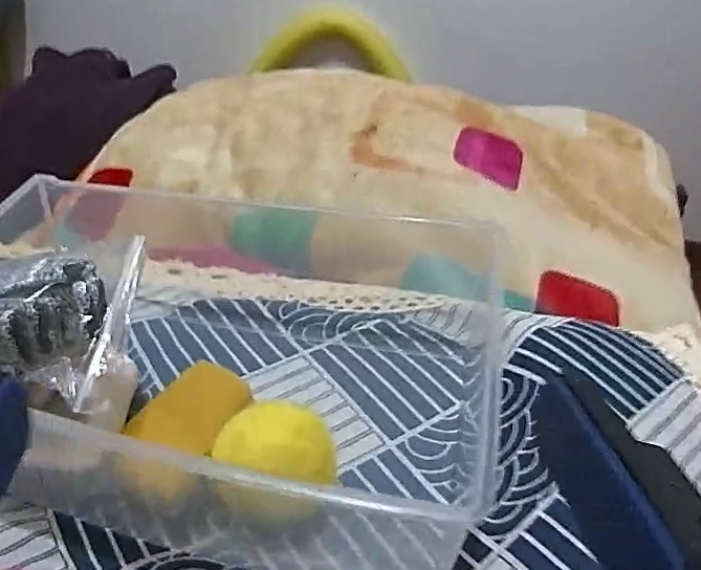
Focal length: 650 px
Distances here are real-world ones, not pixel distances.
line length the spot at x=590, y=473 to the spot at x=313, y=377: 231 millimeters
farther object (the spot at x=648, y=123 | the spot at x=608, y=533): the spot at x=648, y=123
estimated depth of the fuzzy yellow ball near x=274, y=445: 233 millimeters
